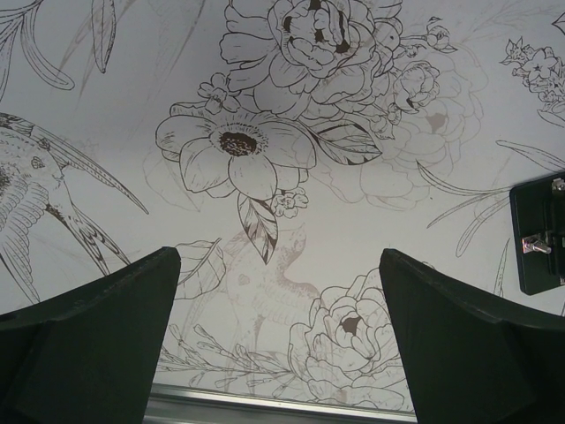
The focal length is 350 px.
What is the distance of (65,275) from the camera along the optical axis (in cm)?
23.1

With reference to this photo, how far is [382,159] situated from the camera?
228 mm

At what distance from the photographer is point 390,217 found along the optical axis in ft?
0.782

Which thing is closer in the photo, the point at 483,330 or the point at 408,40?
the point at 483,330

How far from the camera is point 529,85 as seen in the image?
0.222 meters

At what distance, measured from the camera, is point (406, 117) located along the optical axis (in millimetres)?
222

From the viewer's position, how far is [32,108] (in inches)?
8.03

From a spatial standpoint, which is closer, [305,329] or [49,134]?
[49,134]

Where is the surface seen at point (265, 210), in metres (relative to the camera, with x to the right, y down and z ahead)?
(-0.012, -0.002, 0.230)

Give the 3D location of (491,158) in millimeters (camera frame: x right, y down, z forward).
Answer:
(142, -37, 233)

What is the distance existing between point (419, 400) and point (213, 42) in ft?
0.668

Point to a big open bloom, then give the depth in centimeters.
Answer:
(234, 150), 21.9 centimeters

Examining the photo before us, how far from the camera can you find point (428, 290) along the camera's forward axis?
10.1 centimetres

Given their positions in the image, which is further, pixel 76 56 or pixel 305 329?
pixel 305 329

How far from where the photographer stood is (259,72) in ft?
0.685

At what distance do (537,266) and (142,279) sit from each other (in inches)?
10.65

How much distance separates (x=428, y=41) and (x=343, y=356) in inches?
8.90

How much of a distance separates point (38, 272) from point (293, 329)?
179 millimetres
